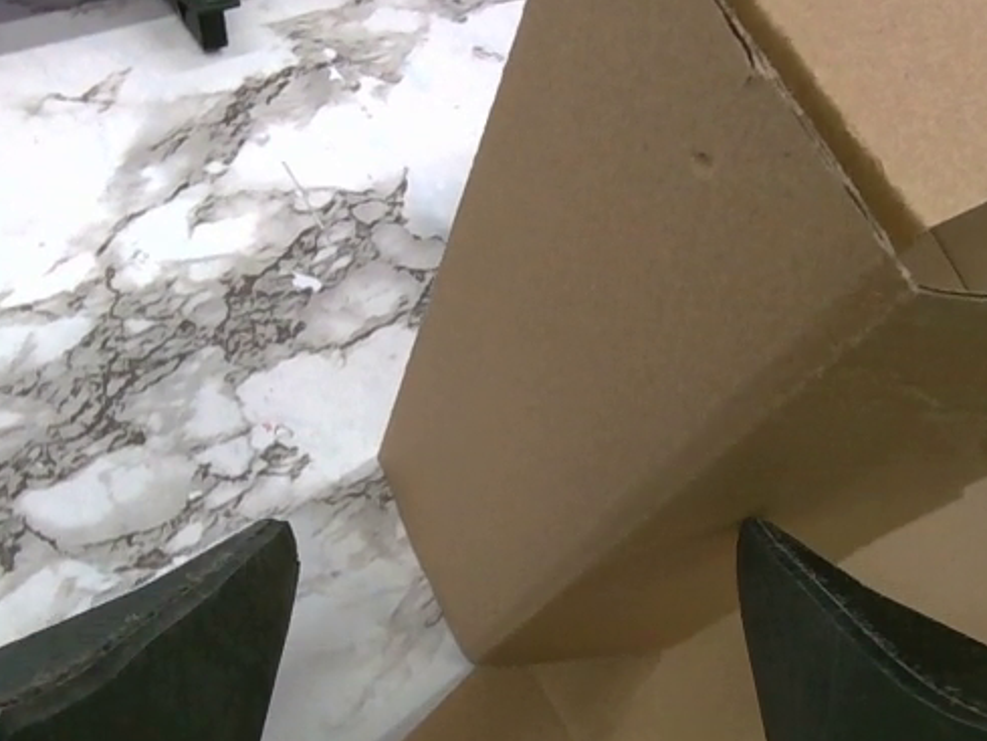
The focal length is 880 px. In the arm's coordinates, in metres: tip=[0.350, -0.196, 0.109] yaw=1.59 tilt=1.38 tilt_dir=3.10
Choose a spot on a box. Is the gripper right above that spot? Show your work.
Box: pixel (812, 126)
Where the gripper would land: (407, 665)
Offset right in the image ≈ 0.006 m
Offset up in the image ≈ 0.015 m
Image right, in the arm's axes = (cos(yaw), sin(yaw)) = (cos(1.59), sin(1.59)) = (-0.019, 1.000)
Image up, in the arm's axes = (-sin(yaw), cos(yaw)) = (-1.000, -0.019)
Move = offset right * image right + offset up * image up = 0.006 * (-0.019, 1.000) + 0.015 * (-1.000, -0.019) = (-0.015, 0.006) m
Target = tip + move = (0.350, -0.196) + (-0.015, 0.006) = (0.335, -0.190) m
Distance to move = sqrt((-0.015)^2 + 0.006^2) = 0.016 m
Lined up (within 0.02 m)? 0.016 < 0.02, so yes
